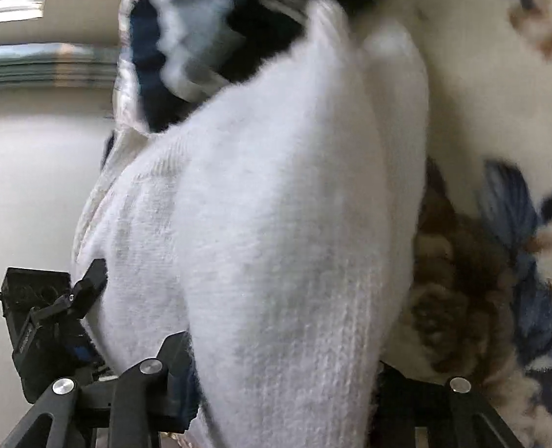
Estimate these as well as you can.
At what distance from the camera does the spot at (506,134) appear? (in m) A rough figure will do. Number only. 0.08
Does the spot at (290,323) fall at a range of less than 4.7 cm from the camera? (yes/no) no
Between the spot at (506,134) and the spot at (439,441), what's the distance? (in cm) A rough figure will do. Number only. 10
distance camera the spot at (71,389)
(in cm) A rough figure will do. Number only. 6
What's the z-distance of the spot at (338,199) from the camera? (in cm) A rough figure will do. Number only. 7
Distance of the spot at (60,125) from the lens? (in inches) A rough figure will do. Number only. 64
